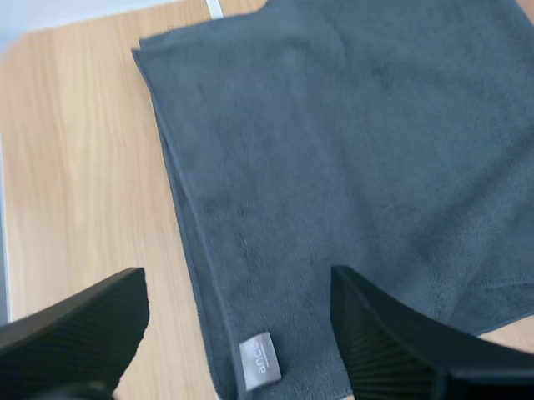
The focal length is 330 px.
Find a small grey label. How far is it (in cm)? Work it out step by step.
Pixel: (257, 361)
Edge pixels: (251, 336), (264, 384)
Apparent size = √((264 − 251)² + (384 − 336)²) = 50 px
True size ≈ 3.7 cm
Depth = focal length × true size / apparent size = 330 × 3.7 / 50 = 24.4 cm
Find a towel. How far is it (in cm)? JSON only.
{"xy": [350, 167], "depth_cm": 29.7}
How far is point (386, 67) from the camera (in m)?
0.325
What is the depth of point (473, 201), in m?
0.284
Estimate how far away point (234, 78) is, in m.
0.324
